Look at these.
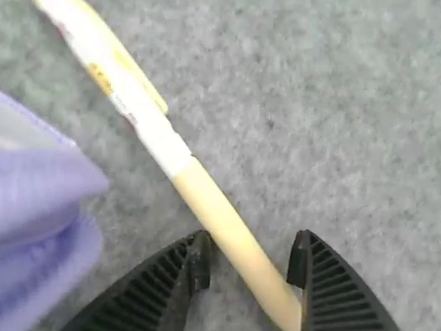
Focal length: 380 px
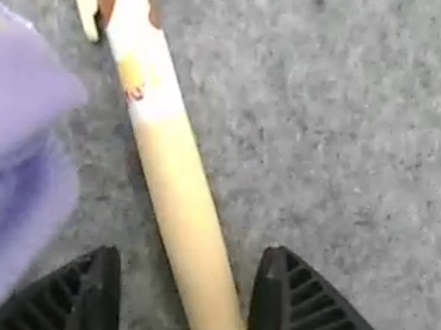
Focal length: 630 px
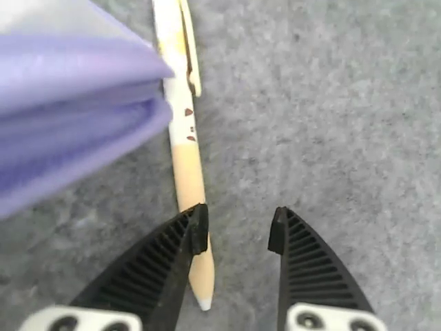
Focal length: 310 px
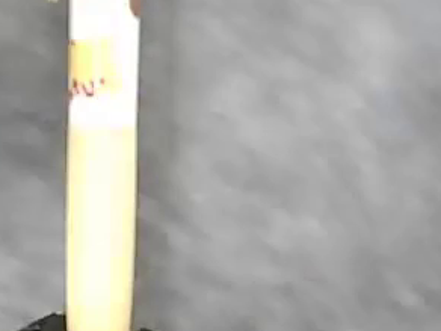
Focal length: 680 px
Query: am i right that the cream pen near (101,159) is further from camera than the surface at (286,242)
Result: nope
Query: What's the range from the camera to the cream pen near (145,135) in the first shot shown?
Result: ~11.7 cm
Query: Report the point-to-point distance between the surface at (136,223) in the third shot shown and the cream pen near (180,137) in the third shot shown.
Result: ~3.9 cm
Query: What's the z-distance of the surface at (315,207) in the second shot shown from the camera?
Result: ~13.7 cm
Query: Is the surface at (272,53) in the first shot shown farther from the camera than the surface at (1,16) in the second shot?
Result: yep
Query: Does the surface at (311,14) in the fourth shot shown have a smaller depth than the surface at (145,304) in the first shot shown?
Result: nope
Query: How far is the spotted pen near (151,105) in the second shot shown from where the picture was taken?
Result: ~11.7 cm
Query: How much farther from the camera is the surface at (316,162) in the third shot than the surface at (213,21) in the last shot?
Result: 2.2 cm
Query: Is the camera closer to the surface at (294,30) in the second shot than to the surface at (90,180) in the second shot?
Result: nope
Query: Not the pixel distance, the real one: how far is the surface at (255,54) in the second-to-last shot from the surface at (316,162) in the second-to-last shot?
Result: ~5.6 cm
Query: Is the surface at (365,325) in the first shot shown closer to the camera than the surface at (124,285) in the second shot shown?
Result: yep
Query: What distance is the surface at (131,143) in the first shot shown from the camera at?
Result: ~11.9 cm
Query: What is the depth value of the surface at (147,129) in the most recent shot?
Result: ~12.3 cm
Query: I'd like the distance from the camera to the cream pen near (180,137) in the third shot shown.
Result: ~12.5 cm
